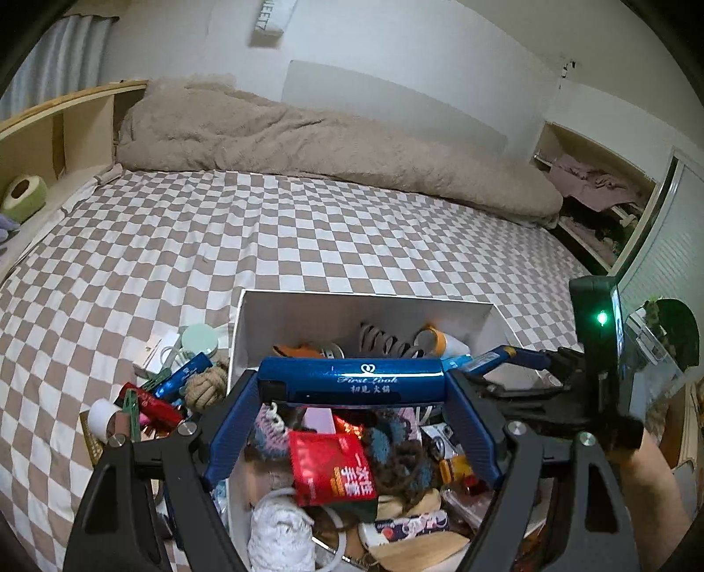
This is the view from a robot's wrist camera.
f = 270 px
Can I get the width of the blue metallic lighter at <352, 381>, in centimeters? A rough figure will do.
approx. 2 centimeters
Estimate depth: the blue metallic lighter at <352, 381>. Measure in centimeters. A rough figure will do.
approx. 10 centimeters
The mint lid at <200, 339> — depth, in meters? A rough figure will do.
approx. 0.30 meters
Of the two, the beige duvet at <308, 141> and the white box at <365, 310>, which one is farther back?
the beige duvet
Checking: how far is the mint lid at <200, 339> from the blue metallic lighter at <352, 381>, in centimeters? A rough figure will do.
approx. 27 centimeters
